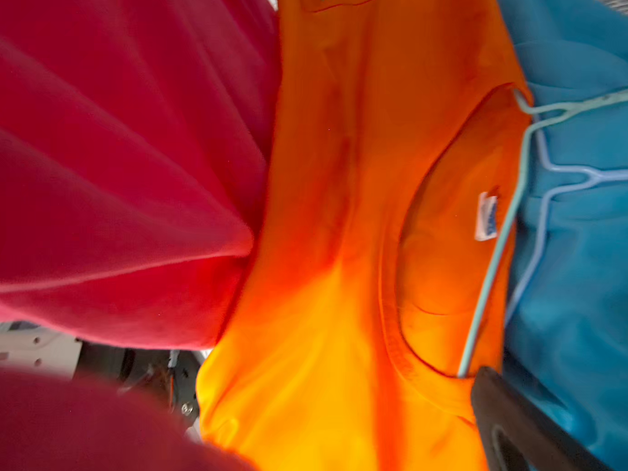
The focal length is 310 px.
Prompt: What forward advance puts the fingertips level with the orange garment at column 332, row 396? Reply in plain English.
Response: Depth-wise, along the approach, the orange garment at column 332, row 396 lies in front of the fingers by 0.057 meters.

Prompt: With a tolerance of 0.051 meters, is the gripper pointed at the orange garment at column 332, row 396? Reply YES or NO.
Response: NO

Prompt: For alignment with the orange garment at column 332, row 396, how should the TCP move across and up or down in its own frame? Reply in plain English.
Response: The in-plane displacement from the gripper axis to the orange garment at column 332, row 396 amounts to 0.008 meters to the right and 0.090 meters down.

